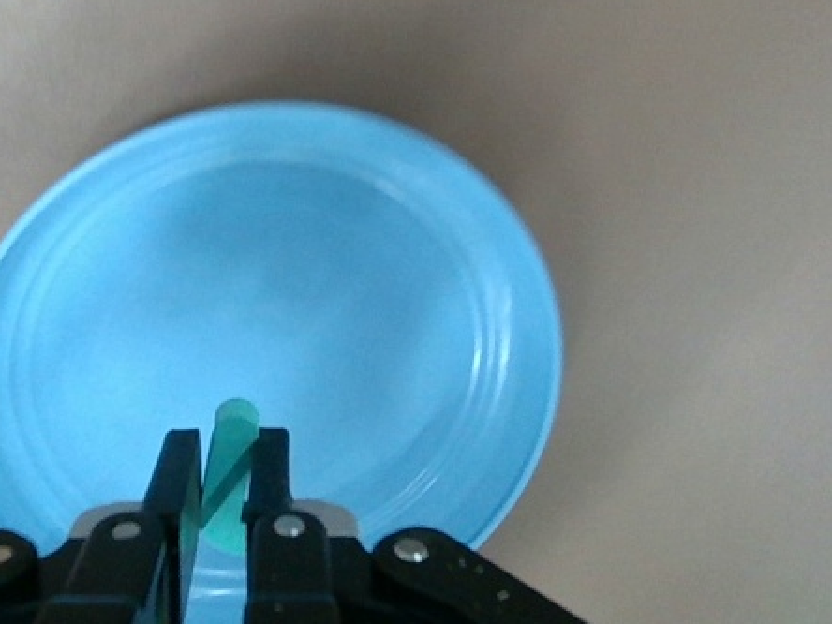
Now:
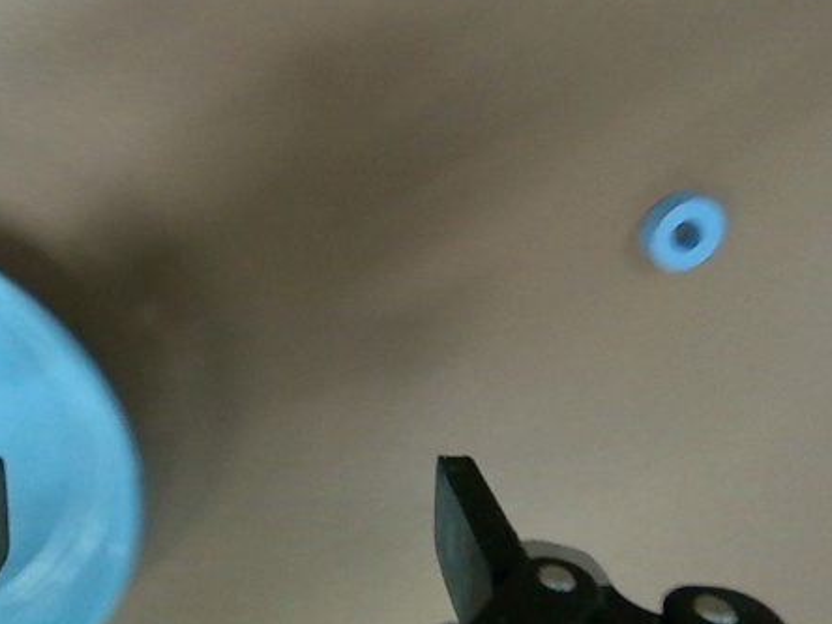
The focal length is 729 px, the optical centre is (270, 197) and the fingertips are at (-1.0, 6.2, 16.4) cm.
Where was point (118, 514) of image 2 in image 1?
[540, 311]
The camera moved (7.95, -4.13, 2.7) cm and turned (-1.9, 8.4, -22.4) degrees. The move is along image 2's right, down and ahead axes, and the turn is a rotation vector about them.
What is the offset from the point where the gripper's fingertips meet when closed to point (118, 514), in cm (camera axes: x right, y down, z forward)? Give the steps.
Same point in image 1: (540, 311)
Lens distortion: small
With the camera's turn undone = (540, 311) rotated by (1.9, -8.4, 22.4) degrees = (370, 353)
Parallax in x = 370 − 118 = 252 px
Pixels from centre = 370 − 270 = 100 px
Depth = (focal length × move right − pixels from centre × move ahead) ÷ parallax = (729 × 7.95 − 100 × 2.7) ÷ 252 = (5795.55 − 270) ÷ 252 = 5525.55 ÷ 252 = 21.9 cm
Right of the camera = (x − centre x) × depth ÷ focal length = (118 − 270) × 21.9 ÷ 729 = -4.6 cm
Down from the camera = (y − centre y) × depth ÷ focal length = (514 − 197) × 21.9 ÷ 729 = 9.5 cm
Offset = (right, down, depth) − fingertips = (-4.6, 9.5, 21.9) − (-1.0, 6.2, 16.4) = (-3.6, 3.3, 5.5) cm
Between the fingers? no
